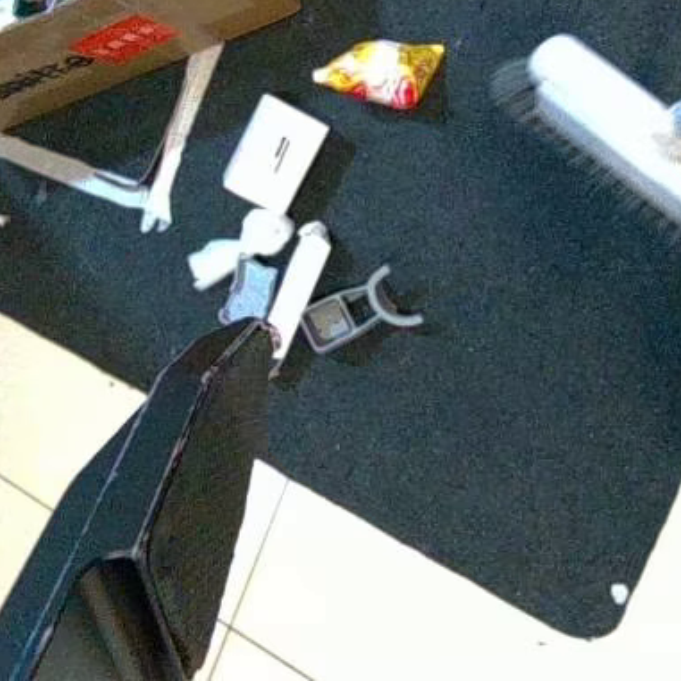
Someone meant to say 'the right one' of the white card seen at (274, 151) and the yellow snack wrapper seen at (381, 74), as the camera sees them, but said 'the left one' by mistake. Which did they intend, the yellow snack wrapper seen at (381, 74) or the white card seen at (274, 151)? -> the yellow snack wrapper
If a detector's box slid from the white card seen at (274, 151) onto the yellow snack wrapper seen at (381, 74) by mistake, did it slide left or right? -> right
